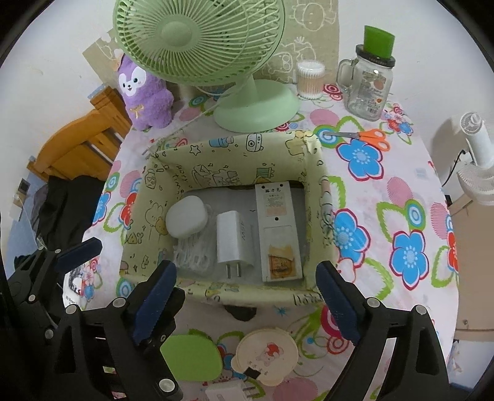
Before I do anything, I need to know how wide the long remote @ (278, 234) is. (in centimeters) 4.3cm
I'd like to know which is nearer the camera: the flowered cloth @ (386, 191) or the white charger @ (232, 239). the white charger
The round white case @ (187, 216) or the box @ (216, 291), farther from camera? the round white case
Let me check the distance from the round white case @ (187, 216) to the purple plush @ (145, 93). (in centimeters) 30.5cm
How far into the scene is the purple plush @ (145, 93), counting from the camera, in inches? 11.8in
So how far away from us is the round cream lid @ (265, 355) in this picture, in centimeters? 17.3cm
